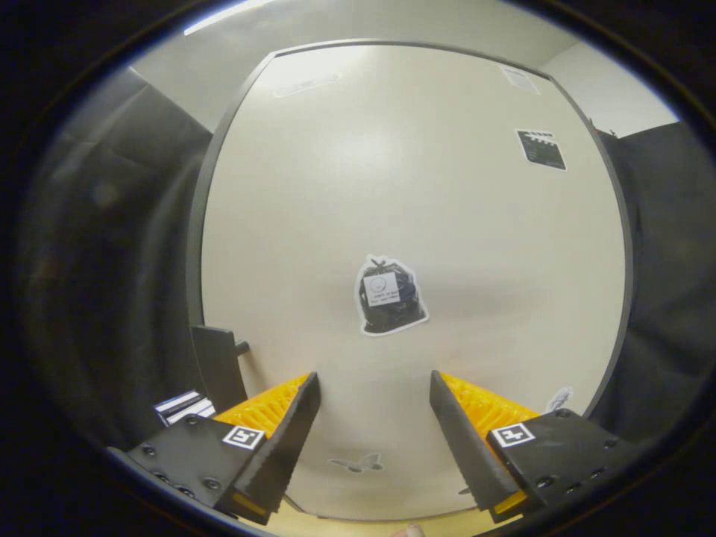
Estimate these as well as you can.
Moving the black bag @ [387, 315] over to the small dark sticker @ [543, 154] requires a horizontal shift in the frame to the right.
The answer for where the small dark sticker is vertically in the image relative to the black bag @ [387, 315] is up.
